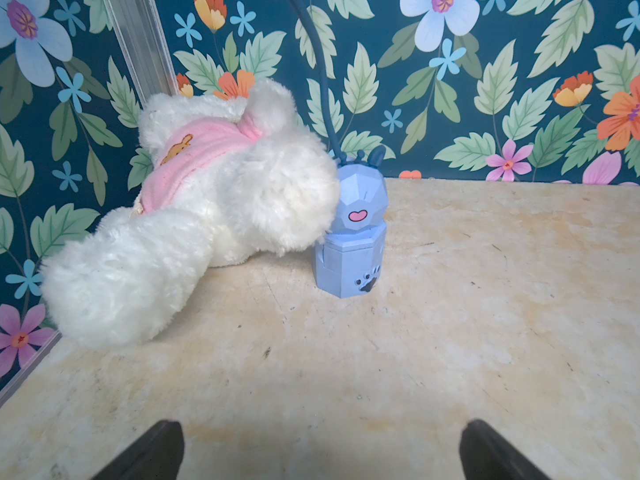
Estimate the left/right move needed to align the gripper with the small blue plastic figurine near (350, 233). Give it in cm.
1.8 centimeters right
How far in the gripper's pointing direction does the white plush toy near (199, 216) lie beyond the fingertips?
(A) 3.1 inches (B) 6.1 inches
B
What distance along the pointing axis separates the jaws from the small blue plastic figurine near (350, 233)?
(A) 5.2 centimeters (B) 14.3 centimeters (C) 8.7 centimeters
B
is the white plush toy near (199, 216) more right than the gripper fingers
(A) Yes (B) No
B
